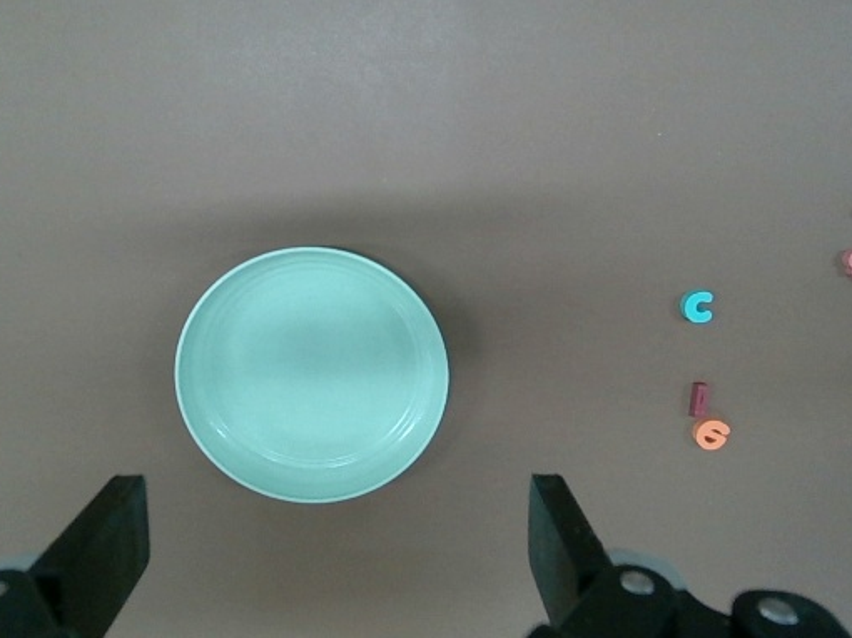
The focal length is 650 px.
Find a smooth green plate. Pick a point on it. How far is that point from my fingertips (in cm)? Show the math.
Where the fingertips would meet: at (340, 489), depth ≈ 16.4 cm
Smooth green plate: at (314, 371), depth ≈ 48.8 cm
Ahead = object depth − fingertip depth = 48.8 − 16.4 = 32.4 cm
Right of the fingertips ≈ -3.9 cm
Down from the fingertips ≈ 3.3 cm
Distance = √(ahead² + right² + down²) = √(32.4² + (-3.9)² + 3.3²) = 32.8 cm
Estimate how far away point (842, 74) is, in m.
0.461
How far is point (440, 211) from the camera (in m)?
0.473
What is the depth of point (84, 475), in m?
0.506
